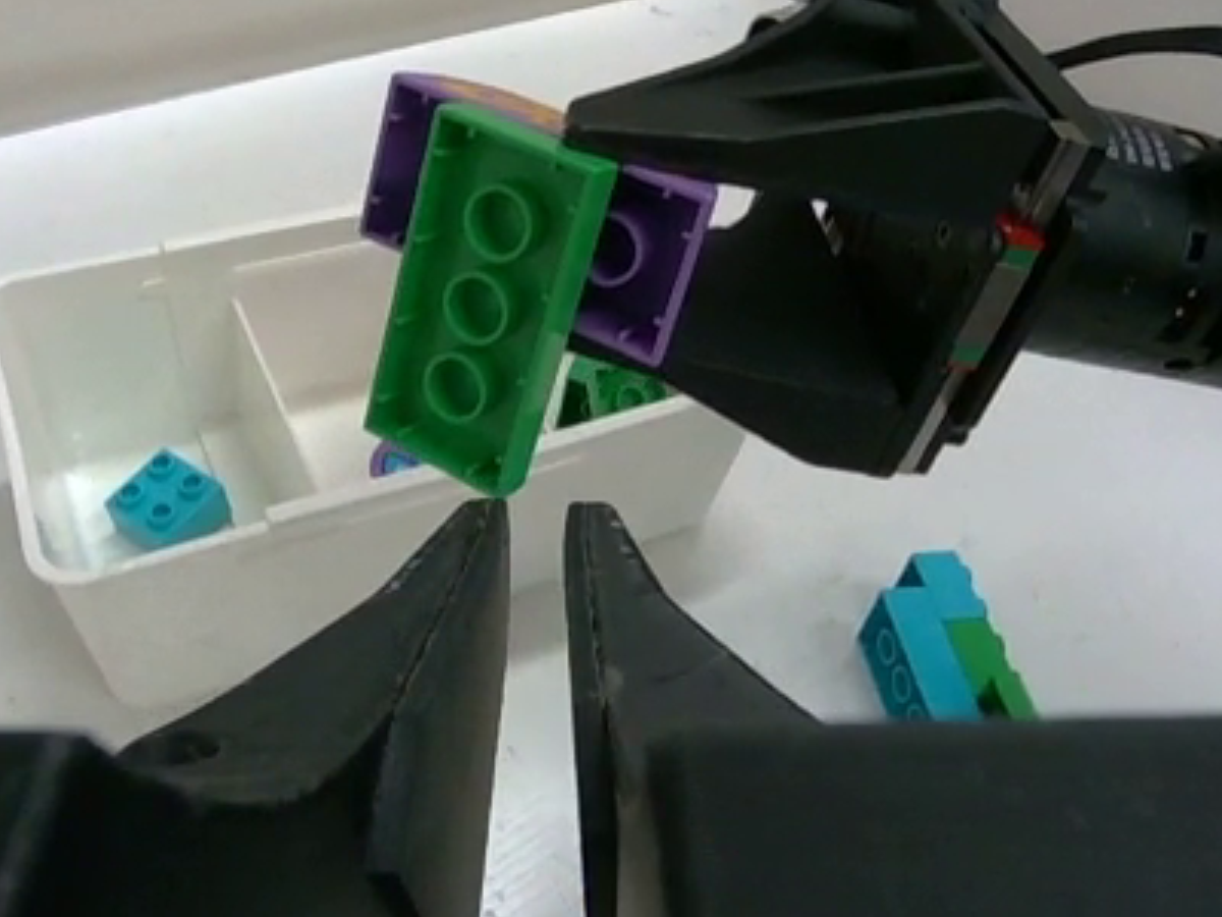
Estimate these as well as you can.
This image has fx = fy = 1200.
1. With the gripper opened to 2 cm, will the green brick at (508, 218) fit between the fingers?
No.
2. What's the distance from my viewpoint to the purple brick at (658, 218)? Roughly is fine.
21 cm.
3. what depth is the green brick at (508, 218) at
Roughly is fine.
21 cm.
